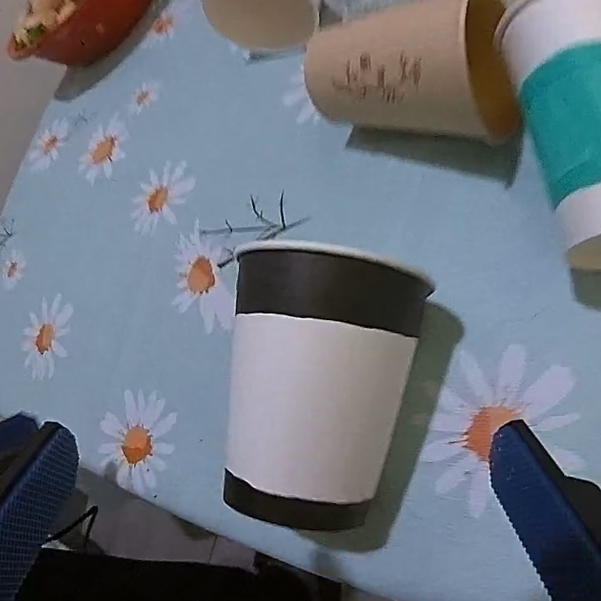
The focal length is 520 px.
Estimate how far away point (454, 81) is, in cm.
17.2
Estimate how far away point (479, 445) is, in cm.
17.6
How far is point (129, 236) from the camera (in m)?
0.329
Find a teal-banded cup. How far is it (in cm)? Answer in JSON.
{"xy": [581, 45], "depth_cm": 13.5}
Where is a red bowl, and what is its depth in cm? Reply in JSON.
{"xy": [111, 12], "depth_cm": 41.2}
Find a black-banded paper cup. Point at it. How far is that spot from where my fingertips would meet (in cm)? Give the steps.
Where the fingertips would meet: pixel (283, 430), depth ≈ 12.9 cm
Black-banded paper cup: pixel (325, 318), depth ≈ 15.2 cm
Forward = object depth − fingertip depth = 15.2 − 12.9 = 2.3 cm
Right of the fingertips ≈ 1.3 cm
Down from the fingertips ≈ -2.8 cm
Total distance = √(forward² + right² + down²) = √(2.3² + 1.3² + (-2.8)²) = 3.8 cm
